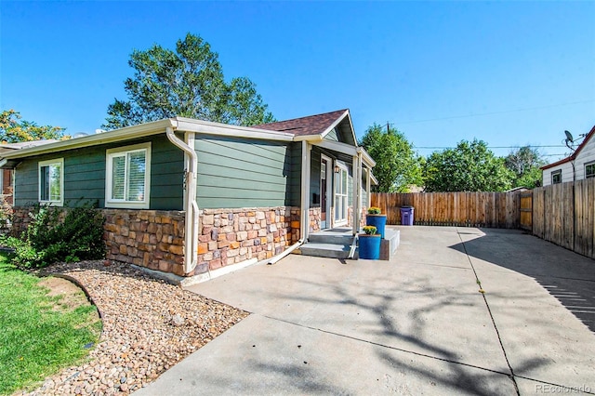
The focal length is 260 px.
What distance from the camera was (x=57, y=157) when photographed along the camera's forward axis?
7355mm

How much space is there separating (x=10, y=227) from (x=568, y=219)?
721 inches

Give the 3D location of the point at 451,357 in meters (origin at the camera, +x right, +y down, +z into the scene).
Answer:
(1.39, 1.44, 2.40)

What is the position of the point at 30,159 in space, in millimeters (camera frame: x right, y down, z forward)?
(-8452, -1220, 8375)

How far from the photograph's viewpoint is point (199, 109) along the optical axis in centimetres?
2138

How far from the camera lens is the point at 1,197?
1112 centimetres

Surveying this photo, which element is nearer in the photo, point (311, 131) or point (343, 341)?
point (343, 341)

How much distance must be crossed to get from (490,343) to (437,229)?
10436mm

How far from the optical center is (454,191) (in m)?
17.6

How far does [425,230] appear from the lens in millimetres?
11727

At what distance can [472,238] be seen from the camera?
924 cm

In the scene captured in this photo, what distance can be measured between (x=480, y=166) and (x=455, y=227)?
6711mm

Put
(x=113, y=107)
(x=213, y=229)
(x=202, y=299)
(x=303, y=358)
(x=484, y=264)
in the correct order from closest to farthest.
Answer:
1. (x=303, y=358)
2. (x=202, y=299)
3. (x=213, y=229)
4. (x=484, y=264)
5. (x=113, y=107)

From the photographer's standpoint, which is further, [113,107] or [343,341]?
[113,107]

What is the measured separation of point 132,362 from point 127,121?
878 inches

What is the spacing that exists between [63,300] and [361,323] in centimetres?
416

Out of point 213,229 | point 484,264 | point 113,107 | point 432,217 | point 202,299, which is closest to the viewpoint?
point 202,299

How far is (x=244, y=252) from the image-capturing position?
17.7ft

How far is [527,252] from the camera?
689cm

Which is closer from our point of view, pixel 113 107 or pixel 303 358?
pixel 303 358

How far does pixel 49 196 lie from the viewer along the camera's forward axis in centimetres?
771

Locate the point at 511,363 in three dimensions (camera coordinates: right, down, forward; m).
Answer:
(1.87, 1.44, 2.31)

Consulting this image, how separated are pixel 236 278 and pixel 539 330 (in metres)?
4.17
